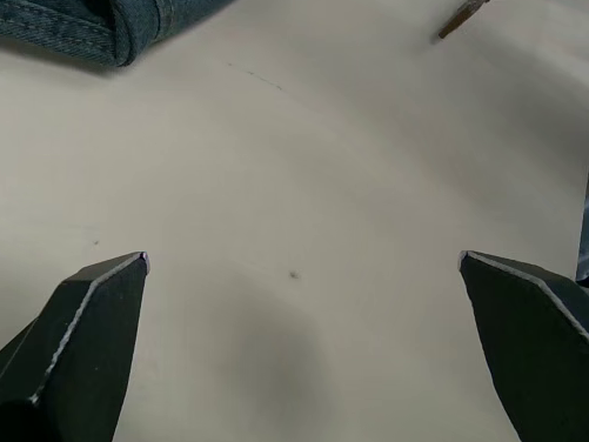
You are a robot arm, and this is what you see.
Input: In this picture, how far from the camera is the surface at (542, 408), in inches?
Output: Roughly 2.9 inches
Input: Distance of the surface at (188, 383) from the lens, in inches?
Output: Roughly 4.9 inches
Input: What's the as-the-crow-flies distance from the surface at (488, 279) to the surface at (542, 408), in inches?
Output: Roughly 1.0 inches
Input: How far is the surface at (541, 79) away from the surface at (516, 345), in inches?
Output: Roughly 10.9 inches
Input: The surface at (188, 383) is how far from the surface at (40, 336), in inches?
Output: Roughly 2.7 inches
